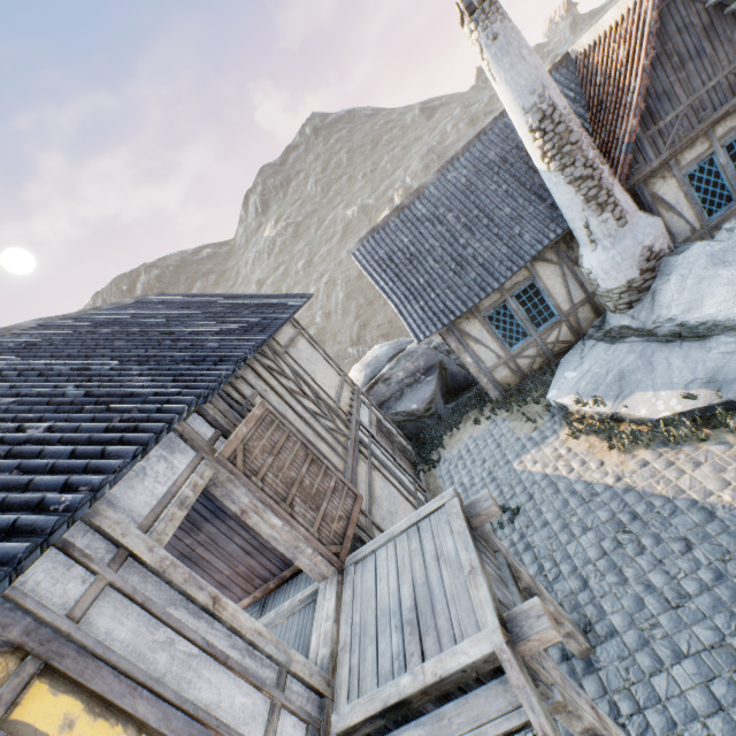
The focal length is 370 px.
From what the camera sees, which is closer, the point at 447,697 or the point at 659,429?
the point at 447,697

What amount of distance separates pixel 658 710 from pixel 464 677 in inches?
124

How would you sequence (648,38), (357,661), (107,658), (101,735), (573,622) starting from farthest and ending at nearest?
(648,38) > (573,622) > (357,661) > (107,658) > (101,735)

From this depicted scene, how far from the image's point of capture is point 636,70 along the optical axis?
291 inches

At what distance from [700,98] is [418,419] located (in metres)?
10.0

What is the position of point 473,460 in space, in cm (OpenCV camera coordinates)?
(275, 242, 962)

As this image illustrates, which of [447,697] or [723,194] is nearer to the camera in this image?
[447,697]

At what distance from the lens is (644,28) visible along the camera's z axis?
23.4 ft

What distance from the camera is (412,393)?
12.2 meters

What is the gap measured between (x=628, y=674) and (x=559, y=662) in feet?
2.78

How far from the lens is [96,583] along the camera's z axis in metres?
2.58

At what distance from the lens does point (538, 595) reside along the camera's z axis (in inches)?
180

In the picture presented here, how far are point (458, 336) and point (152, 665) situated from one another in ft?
29.4

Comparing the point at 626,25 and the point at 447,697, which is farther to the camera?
the point at 626,25

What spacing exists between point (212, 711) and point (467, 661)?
1922 mm

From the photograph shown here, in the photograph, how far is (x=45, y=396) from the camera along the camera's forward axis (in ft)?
12.5

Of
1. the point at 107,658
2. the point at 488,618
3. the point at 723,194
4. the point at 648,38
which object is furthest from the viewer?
the point at 723,194

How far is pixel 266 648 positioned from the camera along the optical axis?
3256 mm

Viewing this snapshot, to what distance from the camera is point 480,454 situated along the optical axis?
9617mm

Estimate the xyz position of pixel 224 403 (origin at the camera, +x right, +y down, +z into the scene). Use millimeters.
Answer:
(-2008, 492, 5160)

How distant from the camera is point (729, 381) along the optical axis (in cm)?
610

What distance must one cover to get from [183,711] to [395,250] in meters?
10.2

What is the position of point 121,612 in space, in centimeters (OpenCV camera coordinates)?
(-176, 174, 262)
